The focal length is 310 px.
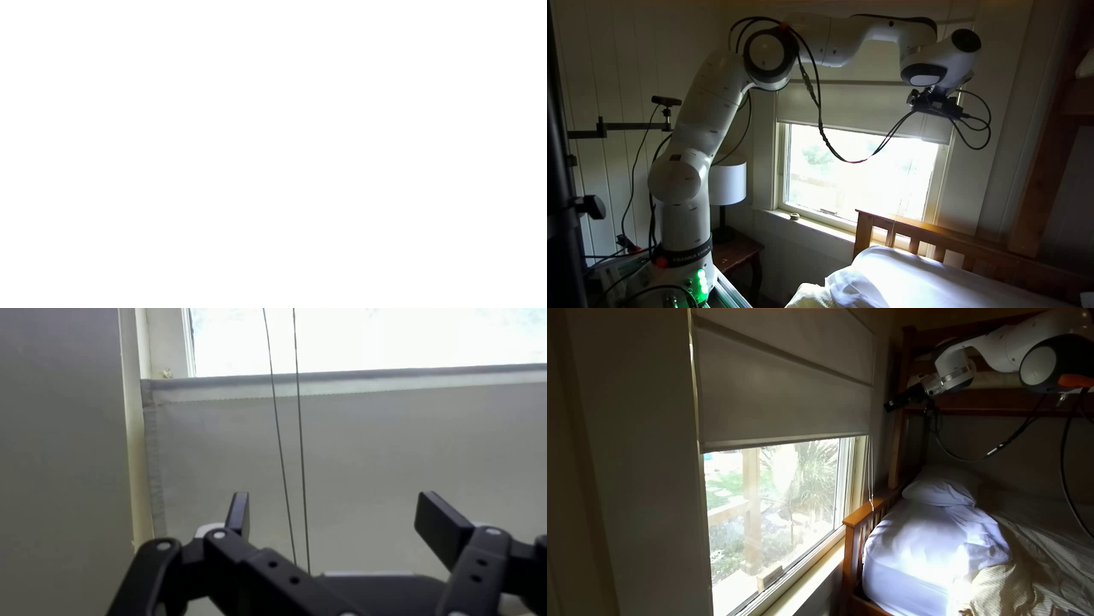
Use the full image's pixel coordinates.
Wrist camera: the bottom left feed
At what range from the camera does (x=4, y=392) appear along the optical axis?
0.790 feet

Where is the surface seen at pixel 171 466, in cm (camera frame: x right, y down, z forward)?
(-8.6, 0.2, 26.2)

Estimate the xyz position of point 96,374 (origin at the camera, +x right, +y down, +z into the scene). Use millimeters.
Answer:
(-147, -73, 257)

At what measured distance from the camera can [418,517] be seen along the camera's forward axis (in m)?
0.159

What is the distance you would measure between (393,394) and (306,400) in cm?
8.9

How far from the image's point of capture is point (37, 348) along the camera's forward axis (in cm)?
25.2

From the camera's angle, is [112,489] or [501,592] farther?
[112,489]

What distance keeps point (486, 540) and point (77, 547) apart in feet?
0.833

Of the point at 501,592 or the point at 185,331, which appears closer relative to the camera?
the point at 501,592

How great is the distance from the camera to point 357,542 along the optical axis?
0.274m

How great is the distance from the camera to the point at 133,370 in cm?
27.1

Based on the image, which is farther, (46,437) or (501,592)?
(46,437)

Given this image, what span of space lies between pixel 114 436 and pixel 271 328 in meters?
0.235

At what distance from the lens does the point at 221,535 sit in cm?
11.5

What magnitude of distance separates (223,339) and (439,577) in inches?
13.12

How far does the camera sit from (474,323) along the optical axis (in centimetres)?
50.8

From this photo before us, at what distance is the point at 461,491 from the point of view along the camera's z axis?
0.992 feet
